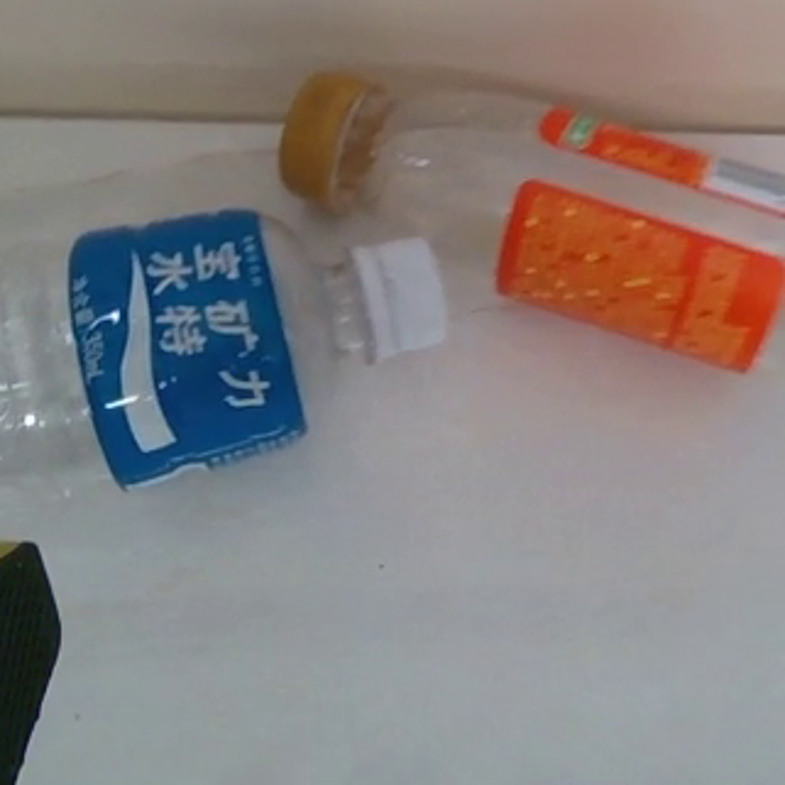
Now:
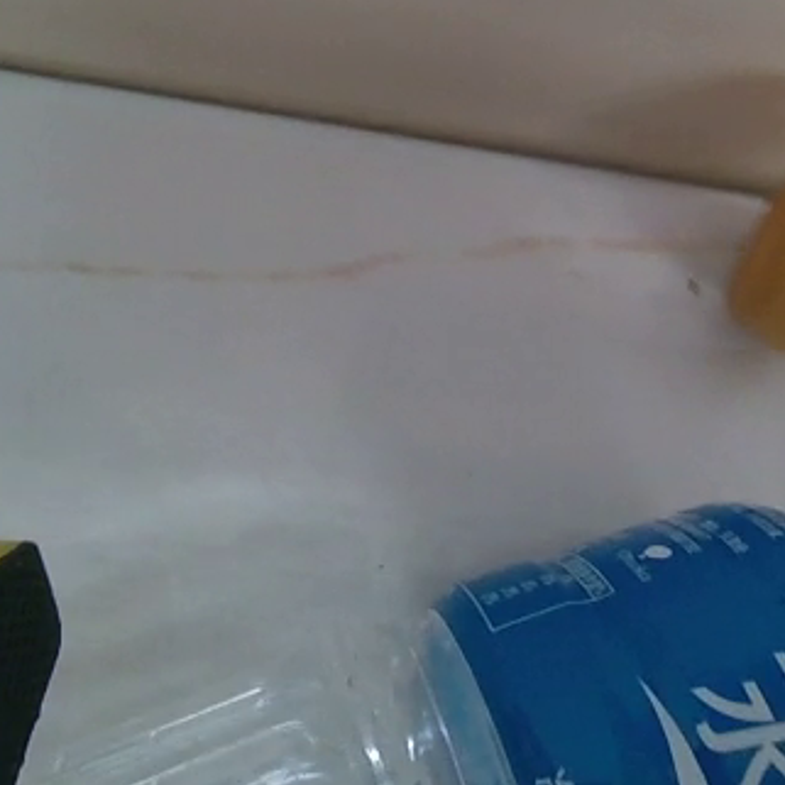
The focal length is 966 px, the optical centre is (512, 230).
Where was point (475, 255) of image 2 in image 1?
[161, 174]
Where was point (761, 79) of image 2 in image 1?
[294, 56]
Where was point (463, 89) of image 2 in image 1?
[150, 92]
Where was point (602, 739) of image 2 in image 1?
[107, 273]
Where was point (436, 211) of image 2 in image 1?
[140, 156]
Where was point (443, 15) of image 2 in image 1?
[117, 49]
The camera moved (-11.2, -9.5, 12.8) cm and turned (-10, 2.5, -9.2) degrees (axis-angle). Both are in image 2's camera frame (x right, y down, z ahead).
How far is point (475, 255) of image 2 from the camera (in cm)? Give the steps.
Match in image 1: (161, 174)
Lens distortion: small
Without the rotation = (161, 174) rotated by (10, -2.5, 9.2) degrees = (129, -63)
Parallax in x = 129 − 475 = -346 px
Pixels from centre = 129 − 512 = -383 px
Depth = (focal length × move right − pixels from centre × move ahead) / parallax = (966 × (-11.2) − (-383) × 12.8) / (-346) = (-10819.2 − (-4902.4)) / (-346) = -5916.8 / (-346) = 17.1 cm
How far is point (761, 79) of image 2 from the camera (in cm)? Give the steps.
Match in image 1: (294, 56)
Lens distortion: small
Without the rotation = (294, 56) rotated by (10, -2.5, 9.2) degrees = (283, -167)
Parallax in x = 283 − 761 = -478 px
Pixels from centre = 283 − 512 = -229 px
Depth = (focal length × move right − pixels from centre × move ahead) / parallax = (966 × (-11.2) − (-229) × 12.8) / (-478) = (-10819.2 − (-2931.2)) / (-478) = -7888 / (-478) = 16.5 cm
